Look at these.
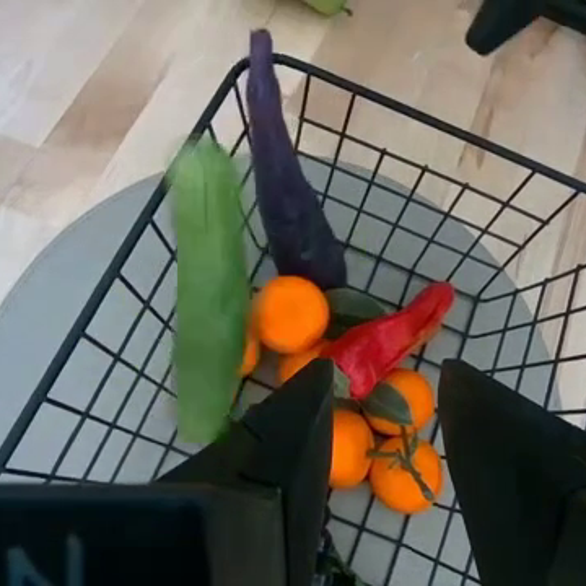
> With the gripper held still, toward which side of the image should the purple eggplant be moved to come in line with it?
right
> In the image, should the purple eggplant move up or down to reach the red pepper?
down
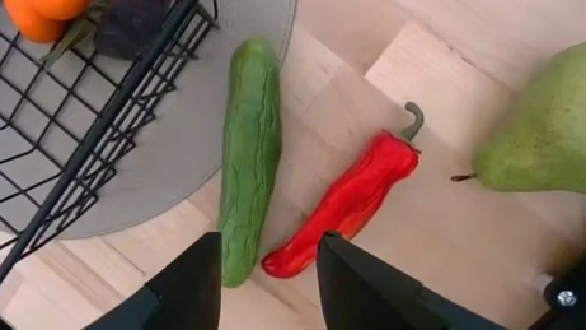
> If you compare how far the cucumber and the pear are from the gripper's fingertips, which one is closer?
the cucumber
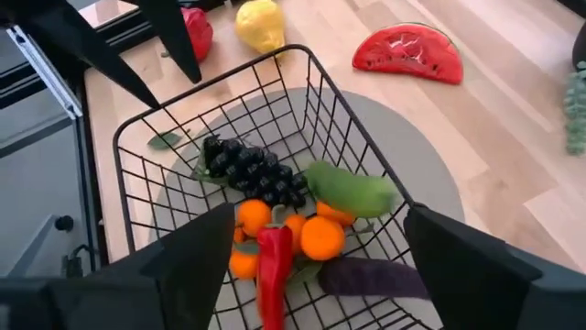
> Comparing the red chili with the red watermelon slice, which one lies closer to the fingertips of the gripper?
the red chili
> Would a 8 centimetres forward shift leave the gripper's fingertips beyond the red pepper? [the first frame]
no
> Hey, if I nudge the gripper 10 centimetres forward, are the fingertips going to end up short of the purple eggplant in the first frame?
yes
